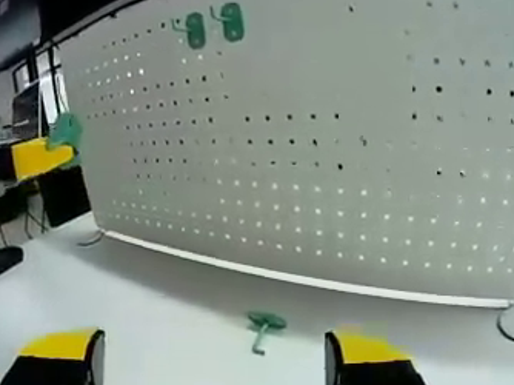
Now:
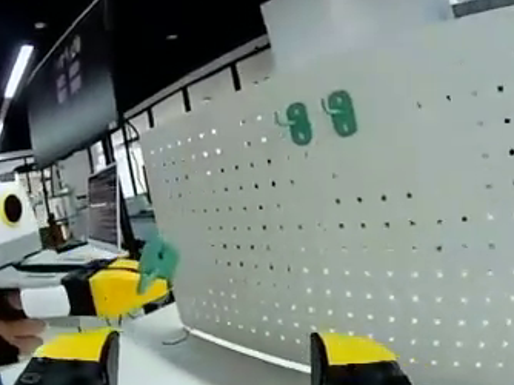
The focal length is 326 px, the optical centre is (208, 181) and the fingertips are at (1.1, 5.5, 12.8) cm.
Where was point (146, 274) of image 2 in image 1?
[55, 141]
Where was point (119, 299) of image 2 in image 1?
[34, 161]
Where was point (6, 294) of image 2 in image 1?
out of view
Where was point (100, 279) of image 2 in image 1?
[21, 147]
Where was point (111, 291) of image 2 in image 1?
[28, 156]
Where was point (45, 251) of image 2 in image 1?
out of view
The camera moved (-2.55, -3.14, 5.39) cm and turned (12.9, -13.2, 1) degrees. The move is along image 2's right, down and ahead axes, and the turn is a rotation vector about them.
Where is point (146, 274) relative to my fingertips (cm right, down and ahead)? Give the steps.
Match in image 1: (55, 141)
Lens distortion: too large to triangulate
Depth by eye ~ 19.7 cm
Right of the camera ~ -3.9 cm
Down from the camera ~ 5.9 cm
Offset = (right, down, depth) - fingertips = (-3.9, 5.9, 19.7) - (1.1, 5.5, 12.8) = (-5.0, 0.4, 6.9) cm
Would the fingertips close on that exact spot? no
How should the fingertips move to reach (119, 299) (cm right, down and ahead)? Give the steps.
Match in image 1: (34, 161)
Lens distortion: too large to triangulate
Depth by eye ~ 18.9 cm
Right of the camera ~ -5.6 cm
Down from the camera ~ 7.4 cm
Offset = (right, down, depth) - fingertips = (-5.6, 7.4, 18.9) - (1.1, 5.5, 12.8) = (-6.7, 1.9, 6.1) cm
Would the fingertips close on that exact spot? no
